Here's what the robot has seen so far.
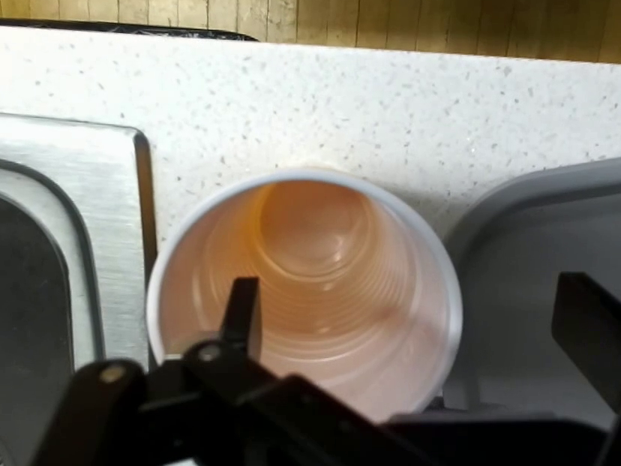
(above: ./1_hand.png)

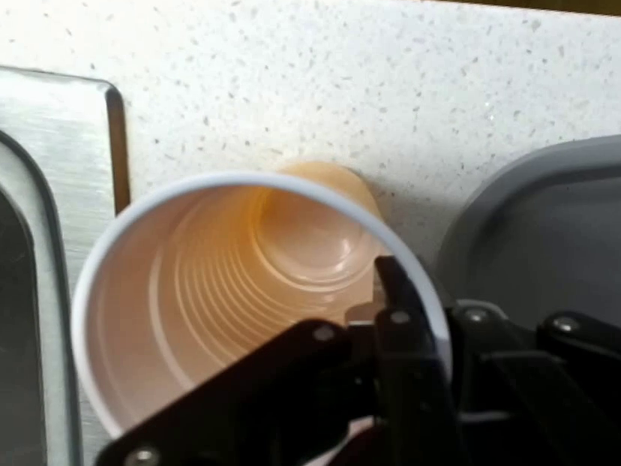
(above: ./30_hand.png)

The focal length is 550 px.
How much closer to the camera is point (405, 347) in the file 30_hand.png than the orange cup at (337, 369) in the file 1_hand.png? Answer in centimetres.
9.8
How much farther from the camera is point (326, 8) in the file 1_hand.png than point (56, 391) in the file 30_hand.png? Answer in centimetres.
77.1
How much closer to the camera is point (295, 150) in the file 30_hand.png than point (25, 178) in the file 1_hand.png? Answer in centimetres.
3.8
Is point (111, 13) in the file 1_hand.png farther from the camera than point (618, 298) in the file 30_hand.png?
Yes.
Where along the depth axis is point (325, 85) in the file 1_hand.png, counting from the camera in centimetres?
25.7
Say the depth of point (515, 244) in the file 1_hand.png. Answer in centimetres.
27.2
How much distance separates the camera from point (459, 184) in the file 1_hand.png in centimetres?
26.7
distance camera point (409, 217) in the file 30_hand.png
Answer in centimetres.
24.3
